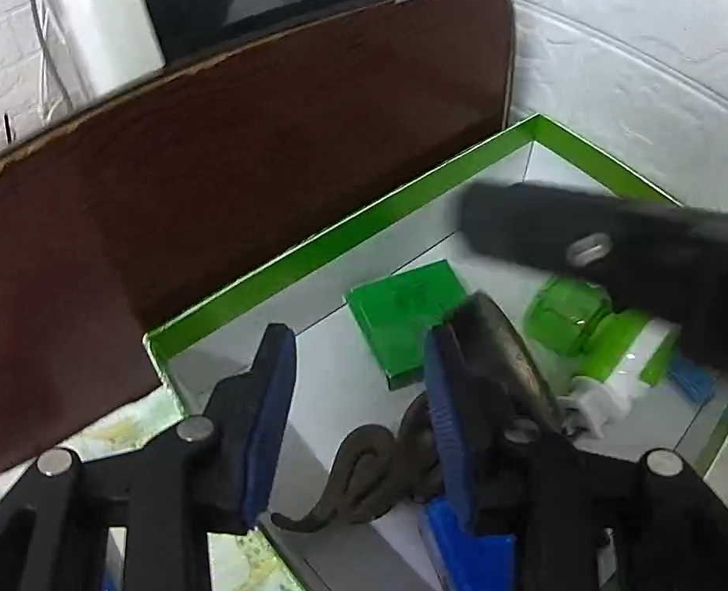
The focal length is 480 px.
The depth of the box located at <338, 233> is 22.1 cm.
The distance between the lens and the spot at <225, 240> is 18.8 cm.
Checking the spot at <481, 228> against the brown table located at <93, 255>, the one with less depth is the spot at <481, 228>.
